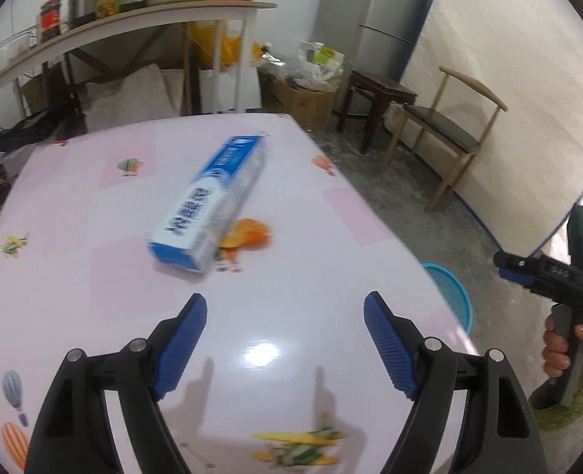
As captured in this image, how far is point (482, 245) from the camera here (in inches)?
41.67

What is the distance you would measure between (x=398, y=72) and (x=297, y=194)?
1.852 m

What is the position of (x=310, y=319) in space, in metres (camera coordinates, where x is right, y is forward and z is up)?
(0.017, 0.203, -0.072)

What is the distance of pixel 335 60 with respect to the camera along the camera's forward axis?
1328 millimetres

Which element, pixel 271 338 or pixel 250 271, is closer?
pixel 271 338

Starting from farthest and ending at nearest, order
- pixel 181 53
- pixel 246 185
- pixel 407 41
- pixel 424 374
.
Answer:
1. pixel 407 41
2. pixel 181 53
3. pixel 246 185
4. pixel 424 374

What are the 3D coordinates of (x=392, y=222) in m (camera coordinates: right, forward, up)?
(0.452, 1.029, 0.064)

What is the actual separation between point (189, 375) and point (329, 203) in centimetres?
24.6

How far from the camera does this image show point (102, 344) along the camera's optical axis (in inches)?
5.83

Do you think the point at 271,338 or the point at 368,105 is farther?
the point at 368,105

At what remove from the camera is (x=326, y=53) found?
1.381m

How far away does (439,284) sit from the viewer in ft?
2.089

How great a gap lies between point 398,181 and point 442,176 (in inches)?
16.16

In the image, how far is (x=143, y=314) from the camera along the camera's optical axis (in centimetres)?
17.7

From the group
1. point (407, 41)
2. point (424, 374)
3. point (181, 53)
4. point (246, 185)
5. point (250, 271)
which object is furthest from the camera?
point (407, 41)

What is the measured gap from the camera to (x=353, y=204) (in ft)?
1.019

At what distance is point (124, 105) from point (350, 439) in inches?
49.97

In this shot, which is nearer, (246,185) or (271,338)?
(271,338)

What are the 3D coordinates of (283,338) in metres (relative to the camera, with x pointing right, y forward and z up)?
(-0.006, 0.189, -0.084)

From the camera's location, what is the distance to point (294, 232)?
26.3 centimetres

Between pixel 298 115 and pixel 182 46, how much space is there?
86.9 centimetres

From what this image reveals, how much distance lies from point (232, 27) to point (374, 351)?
6.726 feet

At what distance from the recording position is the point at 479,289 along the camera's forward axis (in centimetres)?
86.3
